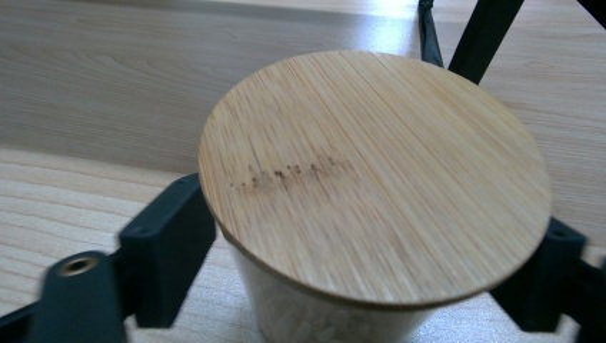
The range from the camera to the spot at (570, 197) is 202 mm.
Comparing how far the spot at (33, 205) and the spot at (165, 107) are from the camera, the farther is the spot at (165, 107).
Depth-wise, the spot at (207, 32) exceeds the spot at (516, 87) by 56 mm.
The camera is separated from the spot at (185, 42) by 323 mm.
The estimated depth of the spot at (560, 122) from the camera is 251 mm.
A straight line from the spot at (33, 205) to the spot at (207, 32) would be 236 mm long.
distance from the spot at (560, 122) to the spot at (570, 197) is roughly 83 mm
